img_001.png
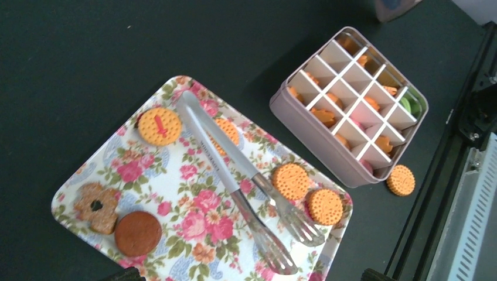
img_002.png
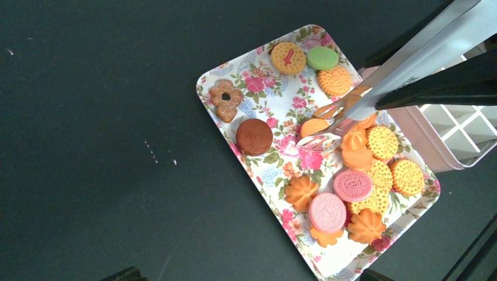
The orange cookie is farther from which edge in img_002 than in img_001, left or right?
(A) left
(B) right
(A) left
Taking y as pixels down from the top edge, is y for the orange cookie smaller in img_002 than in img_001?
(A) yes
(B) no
(A) yes
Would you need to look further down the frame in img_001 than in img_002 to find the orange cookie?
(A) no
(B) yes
(B) yes
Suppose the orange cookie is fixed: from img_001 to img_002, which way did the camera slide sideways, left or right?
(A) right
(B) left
(B) left
